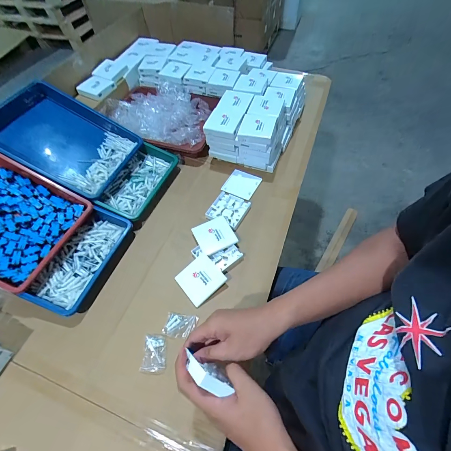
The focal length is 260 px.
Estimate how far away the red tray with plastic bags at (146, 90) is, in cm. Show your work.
Opposite edges: (96, 108), (219, 99)
Real size ≈ 38.6 cm
Size in the image = √((219 − 96)² + (108 − 99)²) = 123 px
Depth = focal length × real size ÷ size in the image = 260 × 38.6 ÷ 123 = 81.6 cm
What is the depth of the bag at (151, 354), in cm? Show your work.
Opposite edges: (156, 334), (152, 373)
Real size ≈ 7.3 cm
Size in the image = √((156 − 152)² + (373 − 334)²) = 39 px
Depth = focal length × real size ÷ size in the image = 260 × 7.3 ÷ 39 = 48.7 cm
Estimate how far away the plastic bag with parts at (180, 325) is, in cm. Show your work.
Opposite edges: (164, 325), (196, 325)
Real size ≈ 6.3 cm
Size in the image = 196 − 164 = 32 px
Depth = focal length × real size ÷ size in the image = 260 × 6.3 ÷ 32 = 51.2 cm
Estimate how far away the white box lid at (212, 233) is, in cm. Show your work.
Opposite edges: (197, 243), (231, 227)
Real size ≈ 8.8 cm
Size in the image = √((231 − 197)² + (243 − 227)²) = 38 px
Depth = focal length × real size ÷ size in the image = 260 × 8.8 ÷ 38 = 60.2 cm
